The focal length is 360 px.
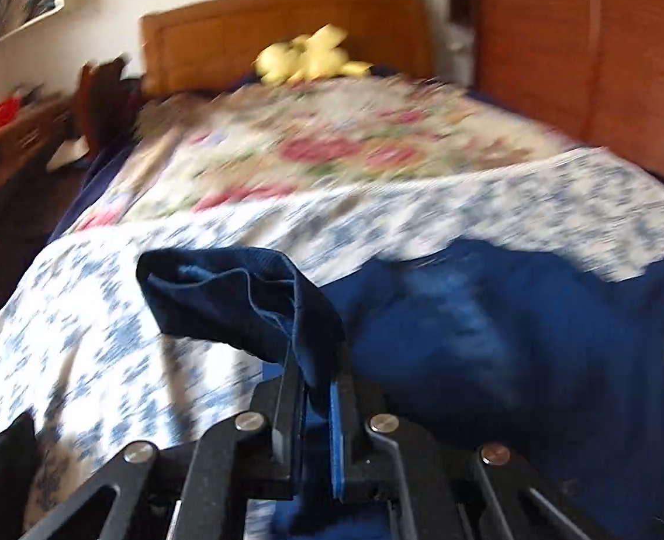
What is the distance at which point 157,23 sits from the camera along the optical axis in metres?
1.268

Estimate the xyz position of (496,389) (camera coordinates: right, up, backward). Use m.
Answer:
(0.166, -0.122, -0.322)

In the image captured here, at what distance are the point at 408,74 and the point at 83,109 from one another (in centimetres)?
150.3

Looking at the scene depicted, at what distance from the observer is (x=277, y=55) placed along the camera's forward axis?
1333mm

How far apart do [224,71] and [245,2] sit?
37.4cm

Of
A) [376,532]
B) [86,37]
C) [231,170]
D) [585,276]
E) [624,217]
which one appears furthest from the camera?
[86,37]

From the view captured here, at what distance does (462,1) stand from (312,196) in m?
1.696

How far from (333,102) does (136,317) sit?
44.43 inches

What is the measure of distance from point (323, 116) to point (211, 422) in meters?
1.121

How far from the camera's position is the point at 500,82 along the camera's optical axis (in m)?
1.314

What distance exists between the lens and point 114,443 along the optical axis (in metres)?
0.282

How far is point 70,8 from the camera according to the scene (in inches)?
39.98

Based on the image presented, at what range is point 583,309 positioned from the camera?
0.370 metres

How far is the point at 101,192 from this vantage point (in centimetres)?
77.3

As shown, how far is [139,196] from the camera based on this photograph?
0.739 meters

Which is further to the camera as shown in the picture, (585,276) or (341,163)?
(341,163)

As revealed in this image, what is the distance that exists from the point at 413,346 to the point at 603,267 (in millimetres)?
366

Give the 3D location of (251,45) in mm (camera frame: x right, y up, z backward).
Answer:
(-372, 1050, -1422)

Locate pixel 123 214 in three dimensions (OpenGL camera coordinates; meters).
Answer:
(-0.447, 0.117, -0.673)

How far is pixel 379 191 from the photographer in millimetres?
671

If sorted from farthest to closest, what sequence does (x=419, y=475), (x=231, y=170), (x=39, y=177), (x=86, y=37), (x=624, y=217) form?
(x=86, y=37) → (x=39, y=177) → (x=231, y=170) → (x=624, y=217) → (x=419, y=475)

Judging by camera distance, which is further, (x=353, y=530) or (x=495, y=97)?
(x=495, y=97)

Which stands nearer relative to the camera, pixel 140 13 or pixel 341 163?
pixel 341 163
